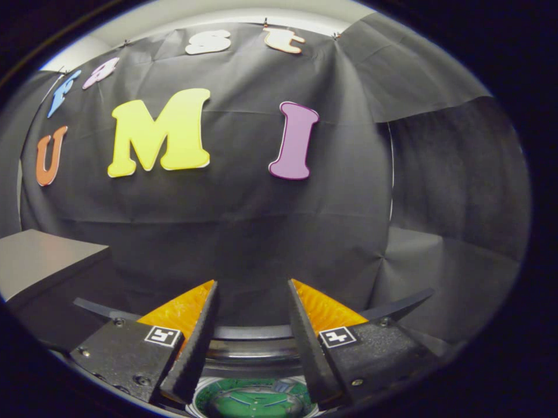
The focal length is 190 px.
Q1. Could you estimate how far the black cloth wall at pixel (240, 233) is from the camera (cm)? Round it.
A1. 48

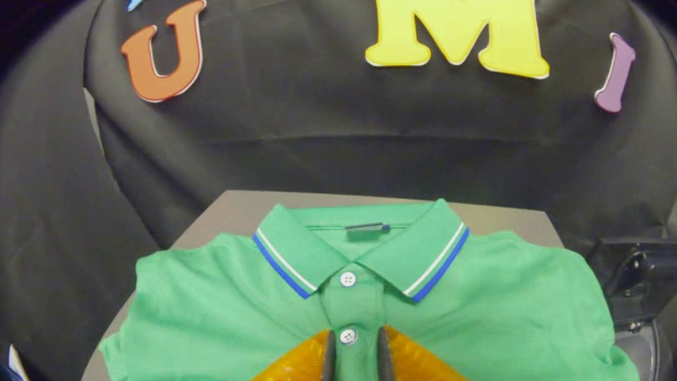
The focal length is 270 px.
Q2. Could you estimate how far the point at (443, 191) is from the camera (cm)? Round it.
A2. 60

